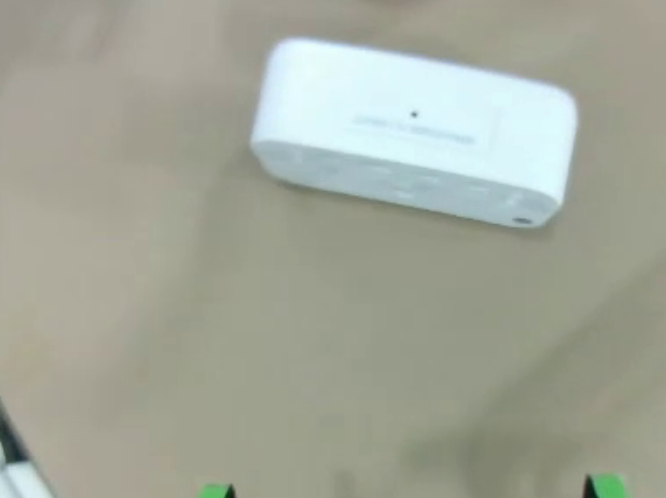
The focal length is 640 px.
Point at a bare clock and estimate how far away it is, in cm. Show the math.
Location: (413, 133)
Edges: (259, 101), (571, 162)
Apparent span = sqrt((571 - 259)**2 + (162 - 101)**2) = 318 px
Physical span ~ 13.3 cm
Depth = focal length * physical span / apparent span = 640 * 13.3 / 318 = 26.8 cm
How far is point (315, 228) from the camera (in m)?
0.316
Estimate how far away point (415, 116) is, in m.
0.248
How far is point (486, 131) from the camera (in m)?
0.249
